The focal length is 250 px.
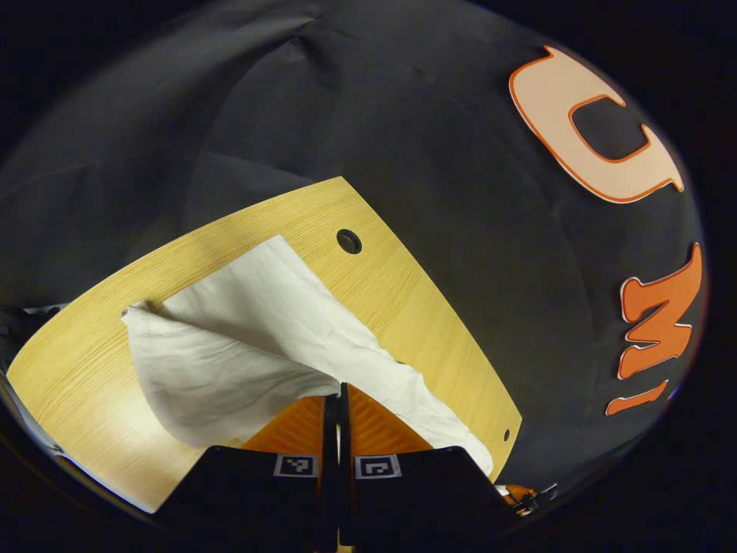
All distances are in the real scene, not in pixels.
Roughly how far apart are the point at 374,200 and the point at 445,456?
51.2cm

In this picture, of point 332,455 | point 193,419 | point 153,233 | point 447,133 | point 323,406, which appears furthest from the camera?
point 153,233

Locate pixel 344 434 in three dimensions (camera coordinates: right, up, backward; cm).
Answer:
(-0.8, -7.7, -8.5)

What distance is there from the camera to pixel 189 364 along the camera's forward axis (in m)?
0.16

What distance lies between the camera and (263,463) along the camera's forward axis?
52 millimetres

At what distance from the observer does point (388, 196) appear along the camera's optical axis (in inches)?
18.86

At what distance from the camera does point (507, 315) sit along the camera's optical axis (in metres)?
0.49

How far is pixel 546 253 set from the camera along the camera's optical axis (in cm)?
35.8

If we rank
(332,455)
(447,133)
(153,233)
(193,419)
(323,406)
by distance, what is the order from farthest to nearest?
(153,233)
(447,133)
(193,419)
(323,406)
(332,455)

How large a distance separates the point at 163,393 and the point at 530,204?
552mm

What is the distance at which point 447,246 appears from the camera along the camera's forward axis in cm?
47.8

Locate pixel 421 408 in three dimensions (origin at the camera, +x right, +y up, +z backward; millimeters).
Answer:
(95, -248, -350)

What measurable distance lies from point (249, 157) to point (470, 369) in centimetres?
71.8

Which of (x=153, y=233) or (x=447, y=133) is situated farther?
(x=153, y=233)

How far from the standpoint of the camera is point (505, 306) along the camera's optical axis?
1.576 feet

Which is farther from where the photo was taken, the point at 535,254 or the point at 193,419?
the point at 535,254

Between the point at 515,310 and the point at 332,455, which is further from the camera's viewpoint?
the point at 515,310

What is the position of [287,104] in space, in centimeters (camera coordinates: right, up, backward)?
(-12.7, 34.2, -31.1)

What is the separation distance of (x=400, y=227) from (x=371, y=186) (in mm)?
117

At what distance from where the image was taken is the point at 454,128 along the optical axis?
31.0cm

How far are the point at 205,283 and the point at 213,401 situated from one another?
144 mm

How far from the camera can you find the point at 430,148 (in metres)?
0.36

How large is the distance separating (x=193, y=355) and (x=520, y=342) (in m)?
0.65
